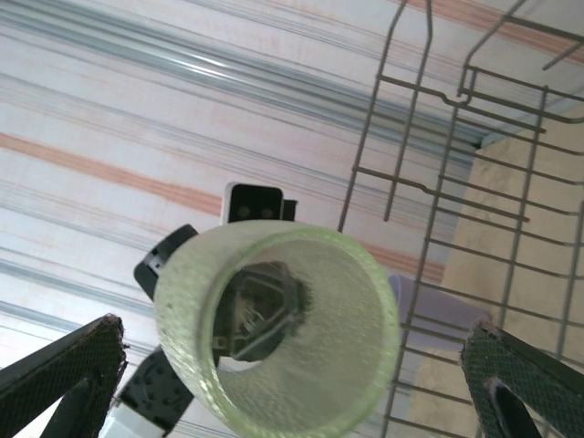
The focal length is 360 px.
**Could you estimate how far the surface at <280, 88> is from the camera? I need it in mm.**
Roughly 672 millimetres.

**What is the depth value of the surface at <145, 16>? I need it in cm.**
Roughly 60.2 centimetres.

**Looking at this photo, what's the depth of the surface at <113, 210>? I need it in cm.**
Roughly 67.7 centimetres.

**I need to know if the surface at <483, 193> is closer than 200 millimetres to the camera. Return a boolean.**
False

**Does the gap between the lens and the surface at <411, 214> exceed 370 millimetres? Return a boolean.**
True

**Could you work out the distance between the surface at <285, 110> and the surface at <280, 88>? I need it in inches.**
Roughly 1.7 inches.

